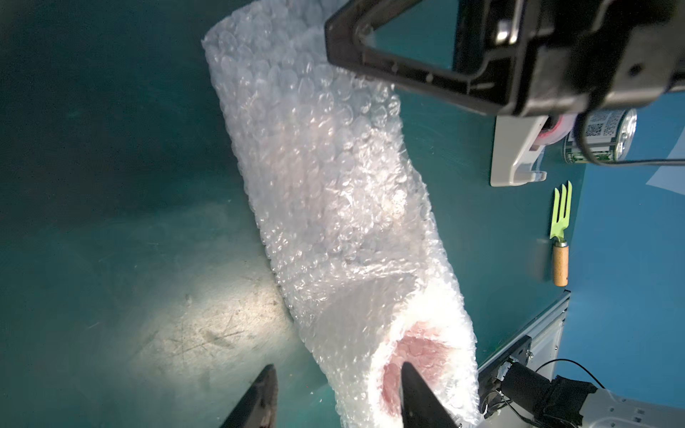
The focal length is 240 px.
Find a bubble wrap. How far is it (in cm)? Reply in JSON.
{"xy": [336, 188], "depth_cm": 12.5}
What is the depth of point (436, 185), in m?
0.263
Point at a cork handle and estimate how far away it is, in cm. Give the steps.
Position in the image: (560, 250)
Edge pixels: (560, 242), (560, 286)
Size in the image = 286 - 242 = 44 px
Physical size ~ 8.8 cm
Distance from the camera = focal length * physical size / size in the image = 240 * 8.8 / 44 = 48.0 cm
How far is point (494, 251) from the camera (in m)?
0.360
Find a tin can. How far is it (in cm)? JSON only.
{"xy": [610, 132], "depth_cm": 36.2}
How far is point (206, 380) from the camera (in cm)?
17.7
